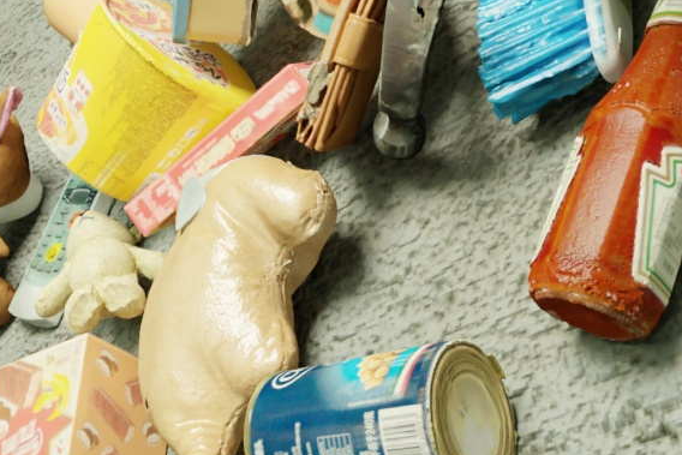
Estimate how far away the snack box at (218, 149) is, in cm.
73.3
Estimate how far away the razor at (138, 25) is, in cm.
99.3
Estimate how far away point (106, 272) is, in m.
0.716
